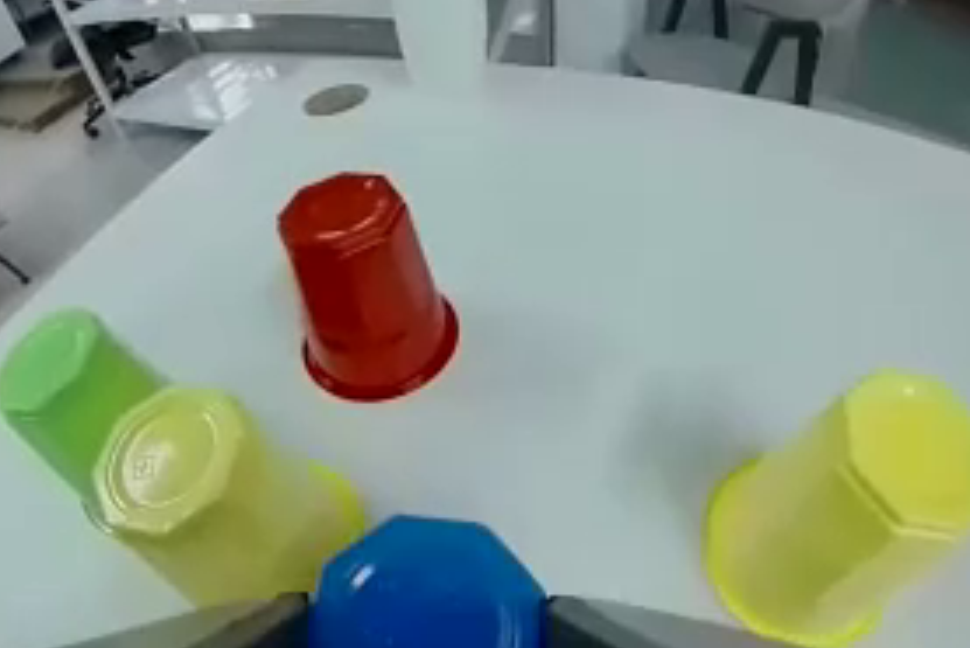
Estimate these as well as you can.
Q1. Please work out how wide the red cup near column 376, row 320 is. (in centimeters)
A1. Roughly 5 cm.

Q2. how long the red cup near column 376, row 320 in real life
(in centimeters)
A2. Maybe 9 cm.

